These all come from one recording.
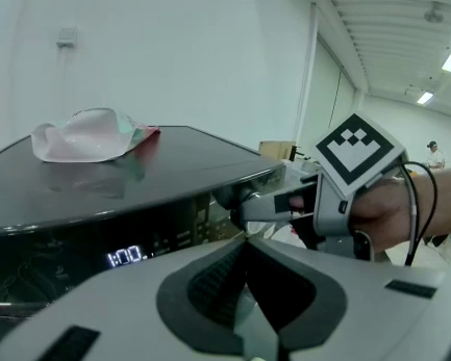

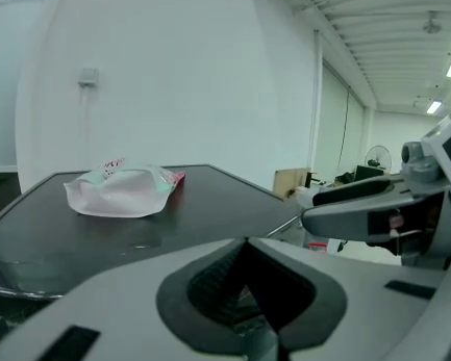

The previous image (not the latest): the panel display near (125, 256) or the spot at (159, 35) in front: The panel display near (125, 256)
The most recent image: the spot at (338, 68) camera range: 183.4 centimeters
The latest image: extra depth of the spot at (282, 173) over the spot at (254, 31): 57.6 centimeters
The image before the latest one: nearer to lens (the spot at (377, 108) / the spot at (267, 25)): The spot at (267, 25)
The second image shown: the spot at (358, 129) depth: 315.0 centimeters
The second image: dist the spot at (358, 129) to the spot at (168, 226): 482.7 centimeters
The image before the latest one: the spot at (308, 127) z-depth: 214.2 centimeters
